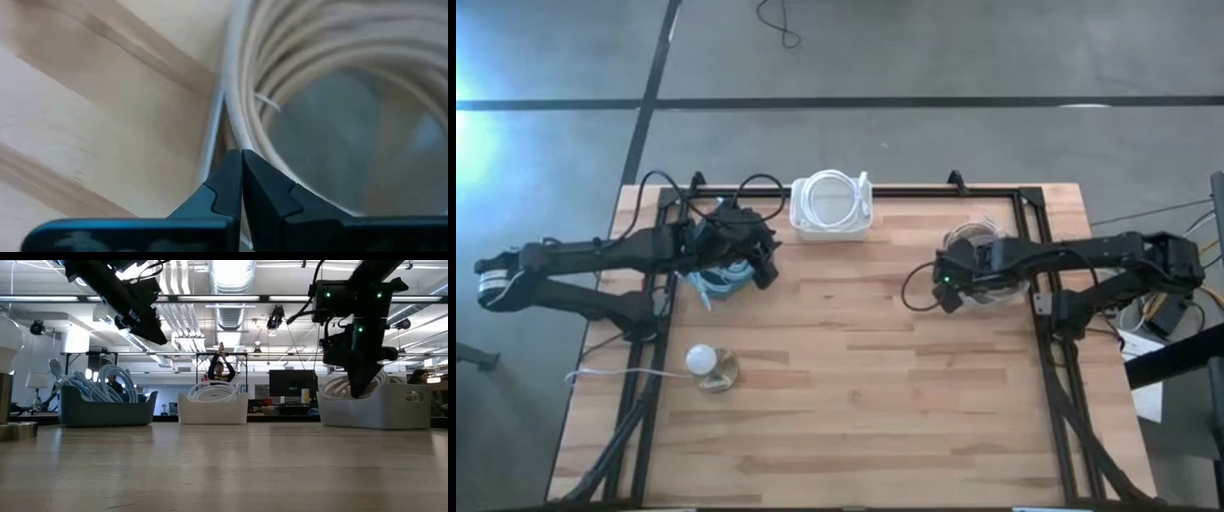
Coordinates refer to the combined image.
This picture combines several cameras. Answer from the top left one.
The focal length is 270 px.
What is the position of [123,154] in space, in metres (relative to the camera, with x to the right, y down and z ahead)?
(-0.062, 0.017, 0.166)

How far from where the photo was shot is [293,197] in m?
0.068

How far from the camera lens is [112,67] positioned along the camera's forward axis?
0.161m

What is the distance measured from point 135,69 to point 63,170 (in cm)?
7.4

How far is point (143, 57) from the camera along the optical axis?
164 mm

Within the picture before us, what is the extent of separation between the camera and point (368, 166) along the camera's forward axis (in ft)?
0.634

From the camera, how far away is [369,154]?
193 millimetres

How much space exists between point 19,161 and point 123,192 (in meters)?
0.061

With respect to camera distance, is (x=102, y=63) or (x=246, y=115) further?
(x=102, y=63)

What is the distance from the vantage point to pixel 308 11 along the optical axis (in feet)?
0.497

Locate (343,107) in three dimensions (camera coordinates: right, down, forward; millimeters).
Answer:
(83, -13, 186)

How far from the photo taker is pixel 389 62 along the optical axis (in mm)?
171

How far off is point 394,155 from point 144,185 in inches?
6.97

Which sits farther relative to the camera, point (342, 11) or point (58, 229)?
point (342, 11)

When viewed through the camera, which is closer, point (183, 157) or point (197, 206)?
point (197, 206)

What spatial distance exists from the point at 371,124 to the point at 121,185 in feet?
0.573

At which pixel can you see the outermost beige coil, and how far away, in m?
[249,129], 0.123 m

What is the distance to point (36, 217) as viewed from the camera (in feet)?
0.517
